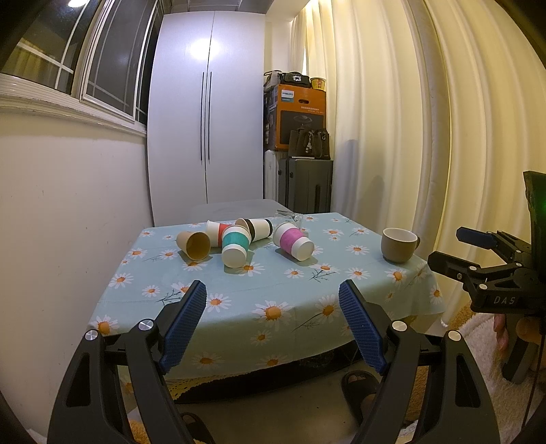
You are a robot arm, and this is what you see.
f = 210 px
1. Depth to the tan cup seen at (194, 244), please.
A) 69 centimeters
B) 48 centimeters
B)
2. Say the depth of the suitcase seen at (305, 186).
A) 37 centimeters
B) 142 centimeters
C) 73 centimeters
B)
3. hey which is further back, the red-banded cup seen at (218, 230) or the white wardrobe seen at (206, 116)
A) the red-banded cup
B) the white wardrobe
B)
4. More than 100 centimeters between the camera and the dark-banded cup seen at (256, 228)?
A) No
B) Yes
A)
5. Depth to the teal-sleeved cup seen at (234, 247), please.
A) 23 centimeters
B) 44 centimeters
B)
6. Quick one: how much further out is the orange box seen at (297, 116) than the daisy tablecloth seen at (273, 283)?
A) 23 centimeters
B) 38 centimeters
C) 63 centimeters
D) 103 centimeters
D)
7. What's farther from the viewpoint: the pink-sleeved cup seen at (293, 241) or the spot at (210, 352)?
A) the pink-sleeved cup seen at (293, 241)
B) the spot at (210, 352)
A)
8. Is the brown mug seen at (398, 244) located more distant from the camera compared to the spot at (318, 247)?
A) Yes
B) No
B)
